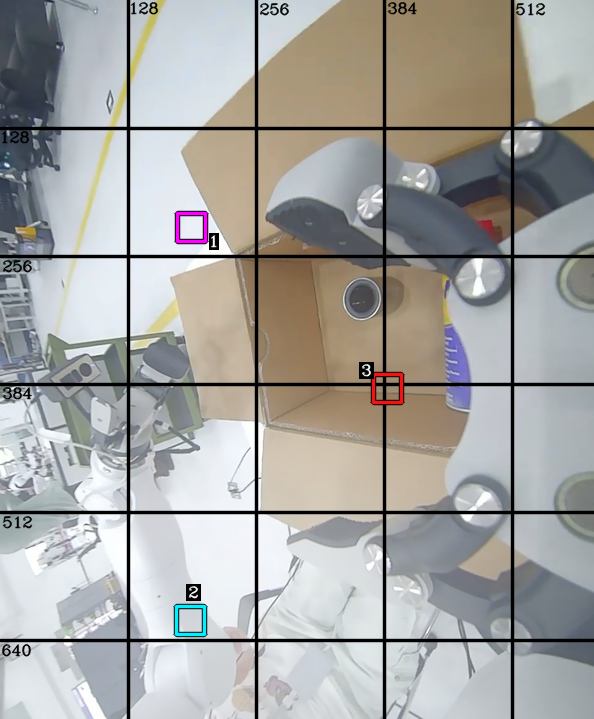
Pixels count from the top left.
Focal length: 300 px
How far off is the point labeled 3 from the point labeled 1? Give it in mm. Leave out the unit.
1780
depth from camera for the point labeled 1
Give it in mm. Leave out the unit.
1817
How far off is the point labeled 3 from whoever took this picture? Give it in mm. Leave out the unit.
459
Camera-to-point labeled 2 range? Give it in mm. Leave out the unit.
399
